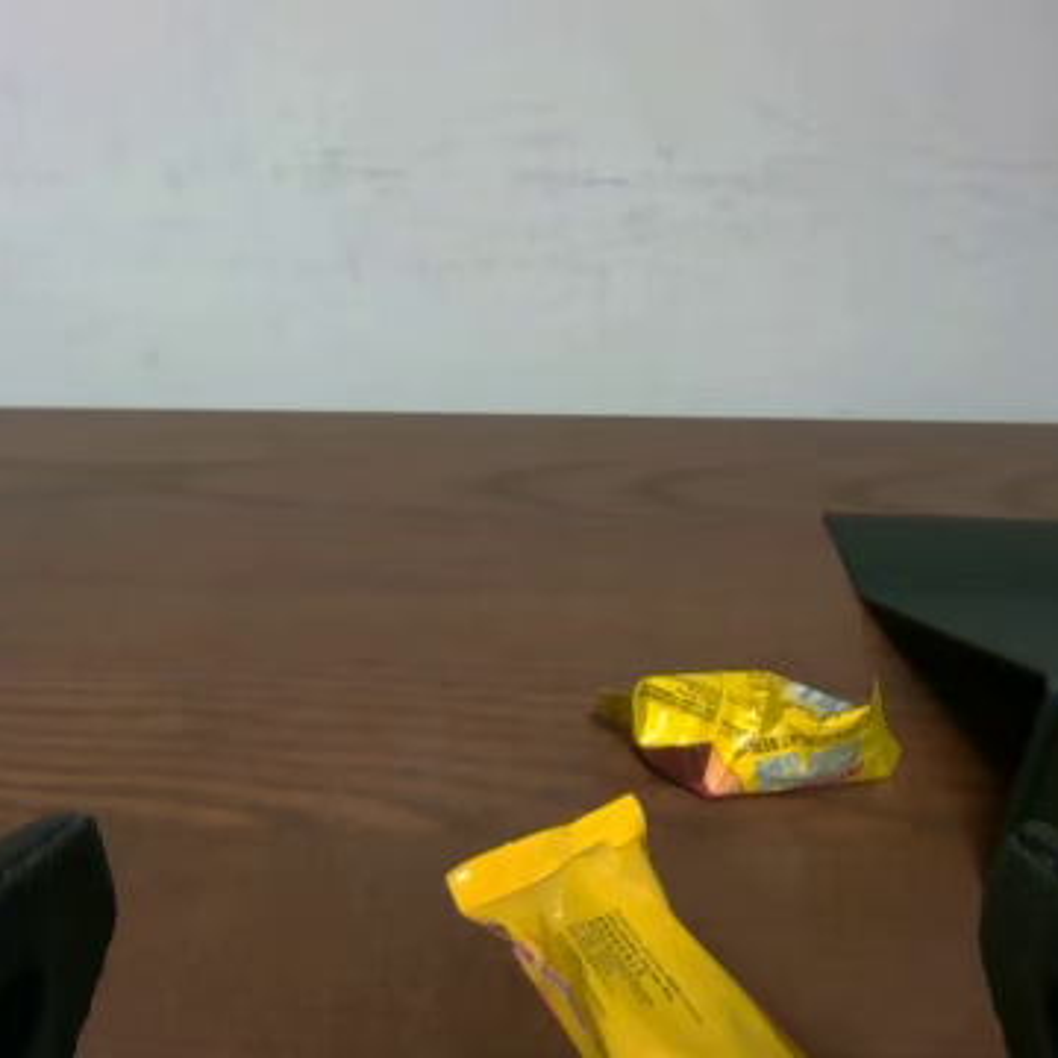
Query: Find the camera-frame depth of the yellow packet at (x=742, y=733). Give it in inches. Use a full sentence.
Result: Along the camera's viewing axis, the yellow packet at (x=742, y=733) is 13.0 in out.
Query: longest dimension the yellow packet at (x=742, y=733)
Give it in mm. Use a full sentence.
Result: Measured end to end, the yellow packet at (x=742, y=733) is approximately 90 mm.
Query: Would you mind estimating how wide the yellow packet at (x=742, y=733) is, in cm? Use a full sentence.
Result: The span of the yellow packet at (x=742, y=733) from edge to edge is 4.3 cm.
